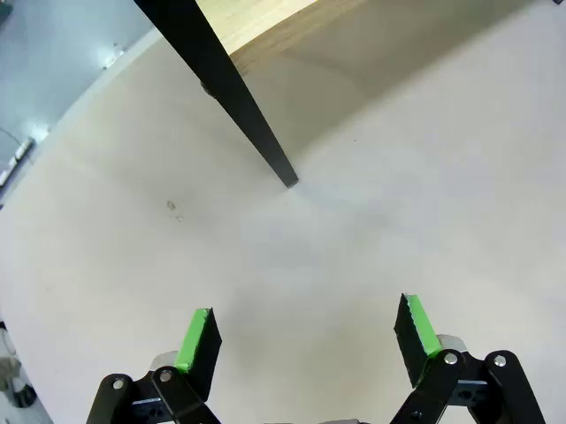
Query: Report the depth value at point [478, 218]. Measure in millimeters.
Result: 218
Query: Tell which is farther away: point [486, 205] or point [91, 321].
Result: point [91, 321]
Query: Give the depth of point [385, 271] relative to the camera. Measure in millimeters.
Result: 227
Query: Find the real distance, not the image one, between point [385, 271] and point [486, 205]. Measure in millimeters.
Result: 99
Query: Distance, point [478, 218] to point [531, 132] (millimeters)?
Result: 101
